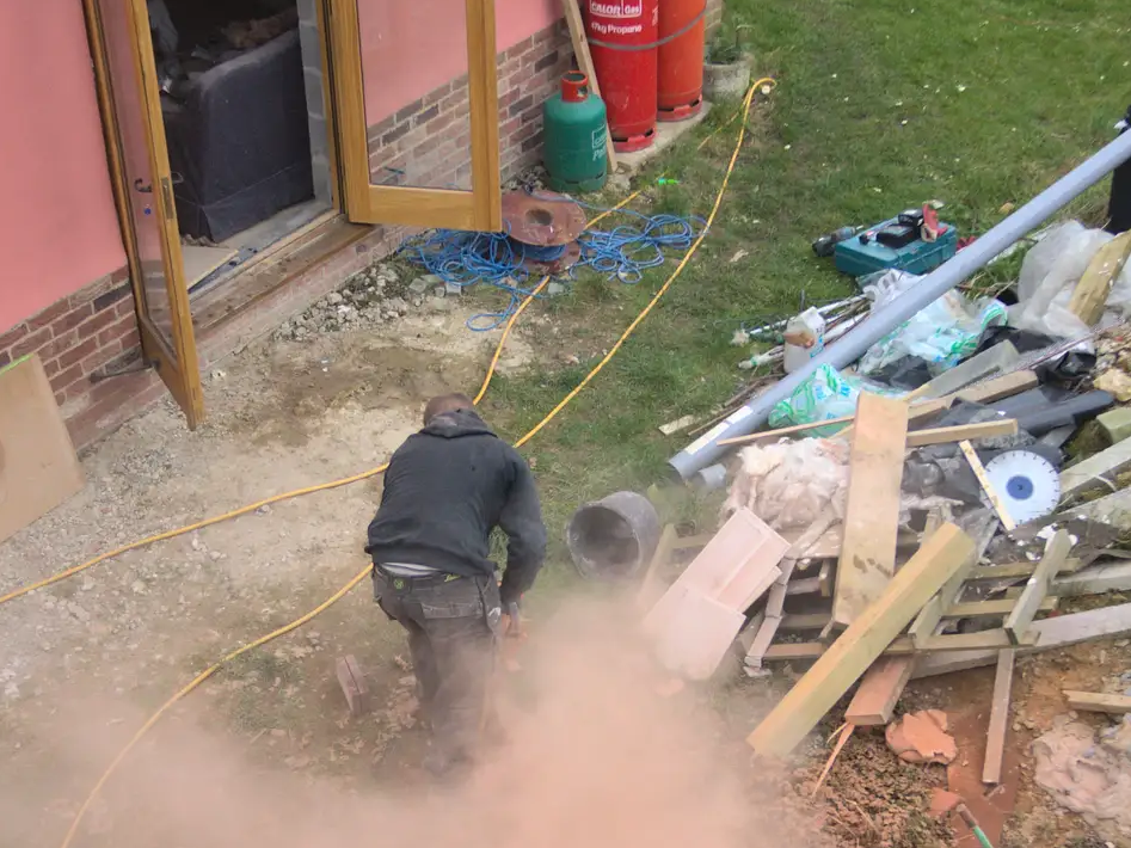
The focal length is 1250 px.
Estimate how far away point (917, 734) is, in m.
5.344
